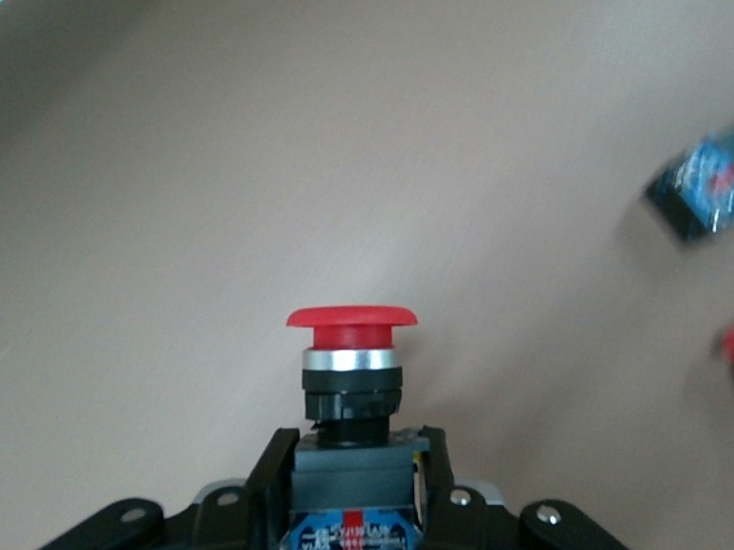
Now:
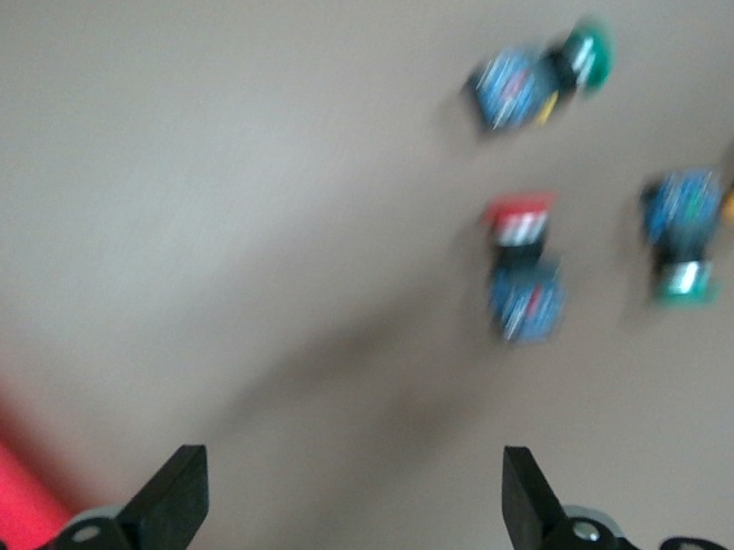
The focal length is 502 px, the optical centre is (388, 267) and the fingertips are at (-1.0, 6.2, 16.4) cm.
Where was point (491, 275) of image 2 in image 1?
out of view
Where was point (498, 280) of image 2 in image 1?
out of view
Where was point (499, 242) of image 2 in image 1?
out of view
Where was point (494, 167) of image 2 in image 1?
[714, 280]
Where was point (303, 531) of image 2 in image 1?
out of view
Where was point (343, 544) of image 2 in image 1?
out of view
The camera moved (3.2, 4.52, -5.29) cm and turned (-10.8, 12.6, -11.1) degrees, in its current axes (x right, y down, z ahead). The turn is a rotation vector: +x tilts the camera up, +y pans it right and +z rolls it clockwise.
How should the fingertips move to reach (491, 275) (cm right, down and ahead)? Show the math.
In image 1: out of view, so can't triangulate
Depth by eye: about 30.9 cm
Right of the camera = (x - centre x) * depth / focal length = (491 - 388) * 30.9 / 502 = 6.3 cm
Down from the camera = (y - centre y) * depth / focal length = (275 - 267) * 30.9 / 502 = 0.5 cm
Offset = (right, down, depth) - fingertips = (6.3, 0.5, 30.9) - (-1.0, 6.2, 16.4) = (7.3, -5.7, 14.5) cm
Between the fingers? no
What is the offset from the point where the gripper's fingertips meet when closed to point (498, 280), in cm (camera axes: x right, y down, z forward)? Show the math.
In image 1: out of view, so can't triangulate
Depth by eye: about 29.9 cm
Right of the camera = (x - centre x) * depth / focal length = (498 - 388) * 29.9 / 502 = 6.6 cm
Down from the camera = (y - centre y) * depth / focal length = (280 - 267) * 29.9 / 502 = 0.8 cm
Offset = (right, down, depth) - fingertips = (6.6, 0.8, 29.9) - (-1.0, 6.2, 16.4) = (7.6, -5.4, 13.5) cm
Between the fingers? no
